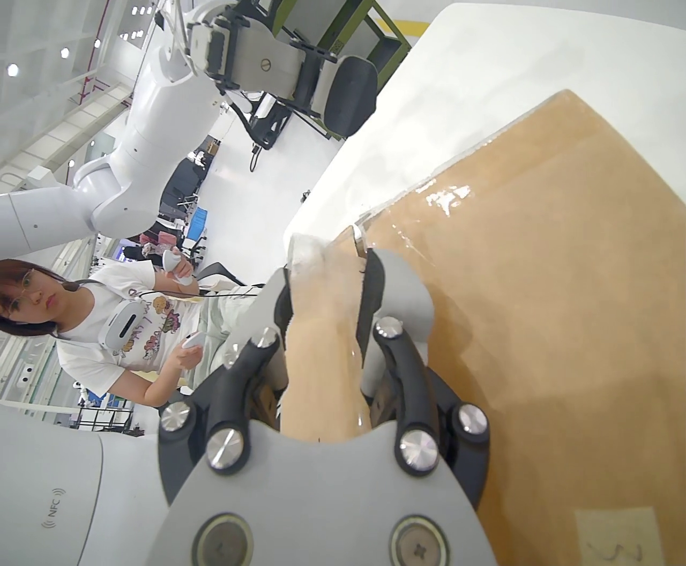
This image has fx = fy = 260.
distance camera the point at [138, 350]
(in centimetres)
The point at [138, 350] sits about 83.0 centimetres away.
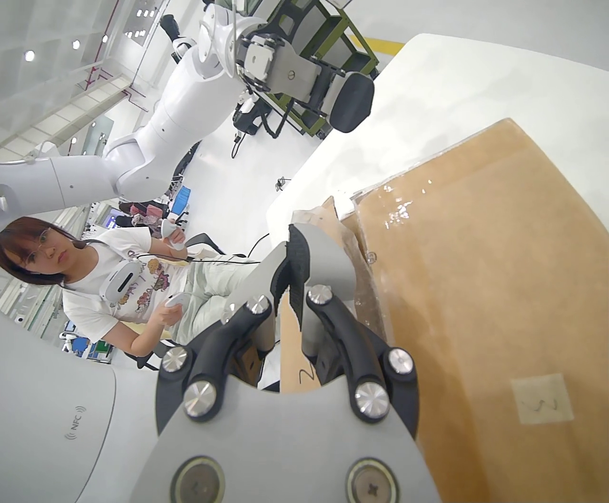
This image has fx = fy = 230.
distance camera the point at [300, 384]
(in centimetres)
The point at [300, 384] sits about 19.4 centimetres away.
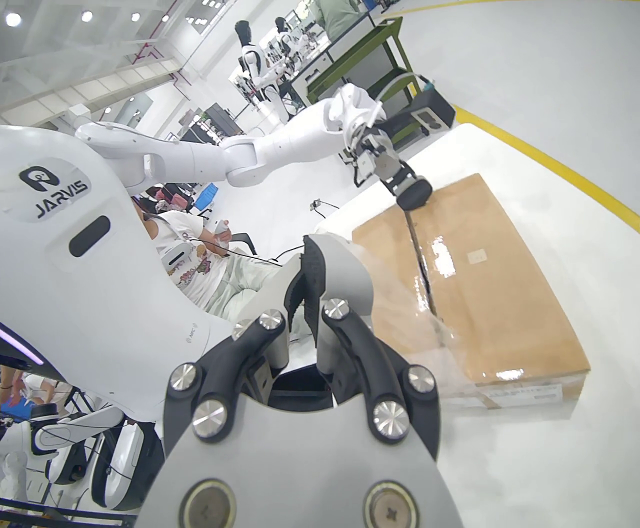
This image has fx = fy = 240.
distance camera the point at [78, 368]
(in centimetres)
The point at [78, 368] sits about 29.4 centimetres away.
